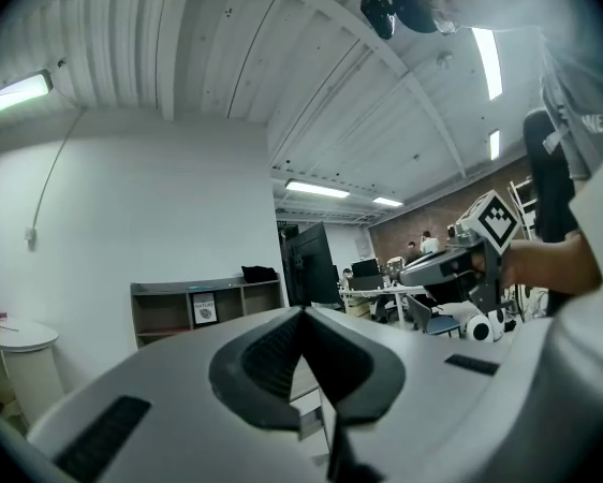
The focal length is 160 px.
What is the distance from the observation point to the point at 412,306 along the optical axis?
4.959 feet

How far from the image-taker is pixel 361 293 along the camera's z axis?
288.4 centimetres

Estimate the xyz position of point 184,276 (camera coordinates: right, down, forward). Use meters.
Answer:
(-0.719, 0.224, 0.863)

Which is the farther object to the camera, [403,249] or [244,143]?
[403,249]

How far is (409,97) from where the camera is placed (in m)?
1.275

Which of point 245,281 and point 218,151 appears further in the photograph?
point 218,151

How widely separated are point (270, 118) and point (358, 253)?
417.1 cm

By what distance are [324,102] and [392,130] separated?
3.747ft

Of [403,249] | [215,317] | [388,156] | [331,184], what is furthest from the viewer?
[403,249]

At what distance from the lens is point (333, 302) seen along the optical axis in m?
1.309

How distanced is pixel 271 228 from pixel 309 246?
0.435m

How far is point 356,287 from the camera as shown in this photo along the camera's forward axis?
2.939 m

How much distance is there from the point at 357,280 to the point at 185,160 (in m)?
3.028

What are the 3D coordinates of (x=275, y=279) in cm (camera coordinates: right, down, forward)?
(-17.7, 26.0, 108.2)

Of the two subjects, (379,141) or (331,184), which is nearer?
(379,141)

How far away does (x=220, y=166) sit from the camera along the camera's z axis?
116.1 cm

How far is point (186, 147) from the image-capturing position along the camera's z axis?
103.3 centimetres

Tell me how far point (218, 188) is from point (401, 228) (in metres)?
5.201

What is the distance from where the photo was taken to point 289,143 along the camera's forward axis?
1.901m

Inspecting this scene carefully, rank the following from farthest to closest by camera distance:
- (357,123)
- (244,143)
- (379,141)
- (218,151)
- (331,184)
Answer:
(331,184), (379,141), (357,123), (244,143), (218,151)

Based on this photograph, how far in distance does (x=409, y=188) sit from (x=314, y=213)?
8.637ft

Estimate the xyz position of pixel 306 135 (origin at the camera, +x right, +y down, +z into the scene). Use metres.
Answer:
(0.064, -1.342, 1.817)

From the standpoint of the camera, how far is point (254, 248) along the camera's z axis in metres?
1.160
